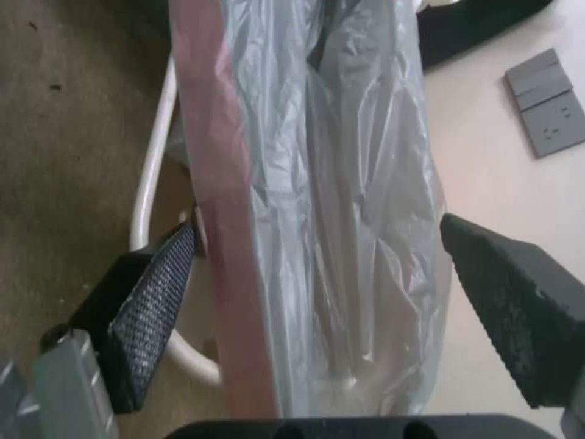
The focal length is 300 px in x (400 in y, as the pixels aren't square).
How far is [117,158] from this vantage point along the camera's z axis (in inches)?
21.82

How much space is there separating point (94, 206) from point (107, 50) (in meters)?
0.25

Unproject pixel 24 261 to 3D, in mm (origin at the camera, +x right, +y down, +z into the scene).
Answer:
(-376, 45, 408)

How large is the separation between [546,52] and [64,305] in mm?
967

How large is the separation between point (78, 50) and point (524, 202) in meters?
0.87

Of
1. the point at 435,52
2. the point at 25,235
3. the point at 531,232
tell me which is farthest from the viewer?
the point at 435,52

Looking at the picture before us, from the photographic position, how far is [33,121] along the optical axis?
0.45 m

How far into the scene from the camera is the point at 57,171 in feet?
1.51

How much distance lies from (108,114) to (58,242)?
20.6 centimetres

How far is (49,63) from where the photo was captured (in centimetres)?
48.1

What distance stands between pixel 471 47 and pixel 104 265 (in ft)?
2.81

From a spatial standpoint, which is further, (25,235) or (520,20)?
(520,20)

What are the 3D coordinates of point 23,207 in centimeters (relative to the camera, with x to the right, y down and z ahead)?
(-38.6, -1.2, 41.8)

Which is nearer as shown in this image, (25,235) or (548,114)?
(25,235)

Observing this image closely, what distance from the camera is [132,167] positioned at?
1.901 feet

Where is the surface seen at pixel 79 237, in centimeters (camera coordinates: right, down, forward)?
(-34.7, 2.3, 47.4)

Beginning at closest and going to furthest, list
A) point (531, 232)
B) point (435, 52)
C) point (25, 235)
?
point (25, 235), point (531, 232), point (435, 52)

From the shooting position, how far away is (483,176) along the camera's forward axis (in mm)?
621

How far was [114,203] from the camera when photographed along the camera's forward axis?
21.04 inches

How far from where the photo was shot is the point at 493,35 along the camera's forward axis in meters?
0.68

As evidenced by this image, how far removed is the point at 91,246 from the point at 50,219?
0.06 metres

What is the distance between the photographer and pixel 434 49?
2.379ft
